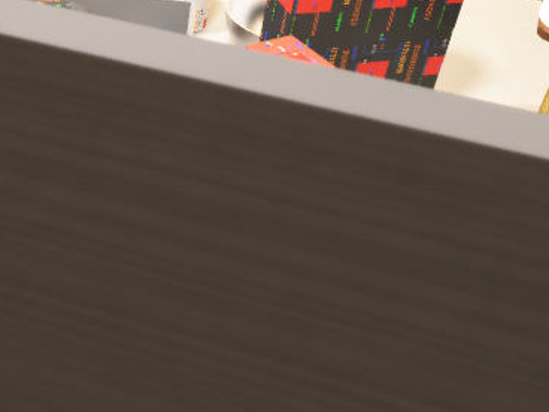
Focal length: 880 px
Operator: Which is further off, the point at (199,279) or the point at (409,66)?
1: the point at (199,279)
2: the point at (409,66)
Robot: 2
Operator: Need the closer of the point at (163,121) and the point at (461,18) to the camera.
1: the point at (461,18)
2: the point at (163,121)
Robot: 2
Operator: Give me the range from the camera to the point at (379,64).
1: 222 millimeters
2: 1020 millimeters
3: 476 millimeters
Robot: 2
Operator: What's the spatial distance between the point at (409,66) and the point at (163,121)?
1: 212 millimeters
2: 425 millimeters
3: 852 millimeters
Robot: 3
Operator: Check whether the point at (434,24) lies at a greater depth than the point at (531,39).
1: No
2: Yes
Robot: 1
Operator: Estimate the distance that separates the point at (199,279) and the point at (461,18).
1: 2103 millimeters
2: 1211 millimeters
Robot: 2
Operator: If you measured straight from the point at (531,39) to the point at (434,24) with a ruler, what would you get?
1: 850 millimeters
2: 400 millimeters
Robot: 2
